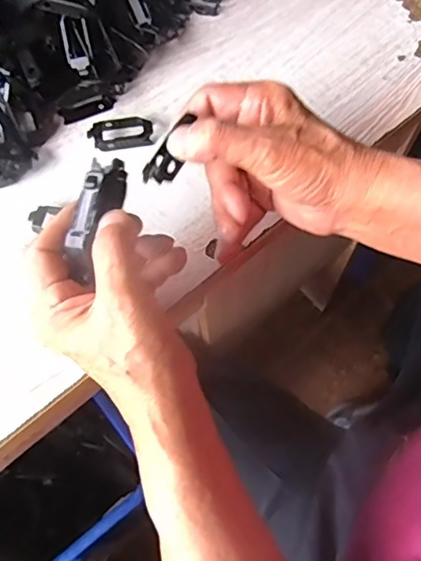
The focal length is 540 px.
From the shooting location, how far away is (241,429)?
1.896 ft

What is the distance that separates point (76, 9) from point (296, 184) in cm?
23.9

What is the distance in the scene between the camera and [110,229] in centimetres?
30.9

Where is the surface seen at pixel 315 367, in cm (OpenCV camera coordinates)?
(21.4, 17.6, 109.6)

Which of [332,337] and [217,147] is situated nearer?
[217,147]

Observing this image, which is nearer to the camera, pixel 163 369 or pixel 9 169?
pixel 163 369

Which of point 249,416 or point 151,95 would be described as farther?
point 249,416

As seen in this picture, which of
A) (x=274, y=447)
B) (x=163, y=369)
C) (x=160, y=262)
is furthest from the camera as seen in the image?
(x=274, y=447)

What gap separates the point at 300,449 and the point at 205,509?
10.85 inches

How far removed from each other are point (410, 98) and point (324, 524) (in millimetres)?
362

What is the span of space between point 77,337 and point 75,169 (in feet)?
0.567

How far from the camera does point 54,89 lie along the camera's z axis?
0.438m

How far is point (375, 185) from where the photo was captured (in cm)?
31.2

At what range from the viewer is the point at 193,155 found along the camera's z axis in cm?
31.1

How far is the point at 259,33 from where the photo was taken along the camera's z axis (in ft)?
1.570

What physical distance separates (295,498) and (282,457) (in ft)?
0.152

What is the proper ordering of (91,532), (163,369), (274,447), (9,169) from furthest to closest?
(91,532) → (274,447) → (9,169) → (163,369)

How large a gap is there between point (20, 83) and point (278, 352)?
793 millimetres

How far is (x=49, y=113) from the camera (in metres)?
0.439

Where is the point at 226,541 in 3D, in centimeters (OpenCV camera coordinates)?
(0.9, 14.6, 30.5)

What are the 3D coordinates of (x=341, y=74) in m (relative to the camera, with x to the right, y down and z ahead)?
(0.112, -0.176, 0.459)

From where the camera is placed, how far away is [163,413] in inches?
11.77

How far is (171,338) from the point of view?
314mm
